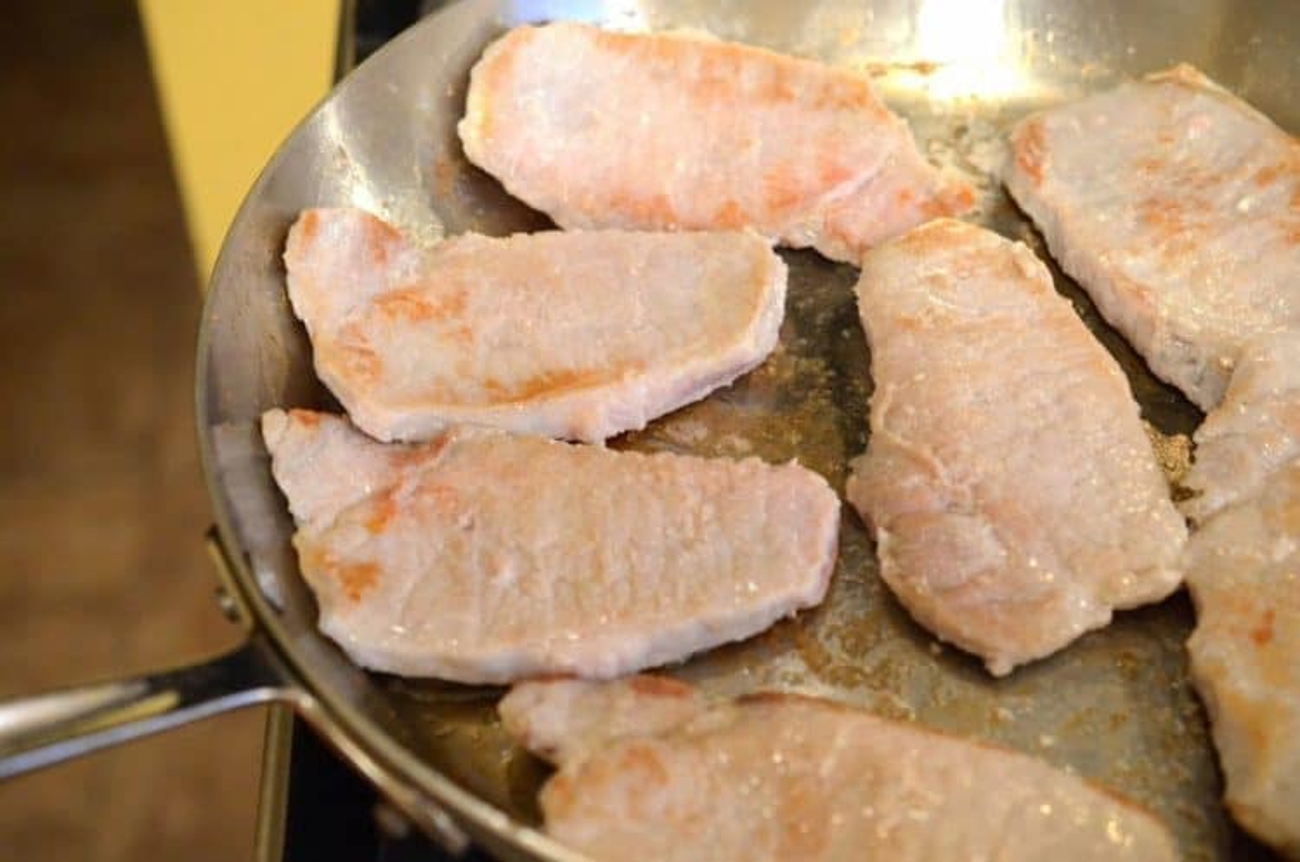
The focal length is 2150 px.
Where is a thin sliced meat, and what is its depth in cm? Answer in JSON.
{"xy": [543, 547], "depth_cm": 46.5}
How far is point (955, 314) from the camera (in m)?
0.52
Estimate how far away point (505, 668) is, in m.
0.45
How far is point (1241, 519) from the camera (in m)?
0.47
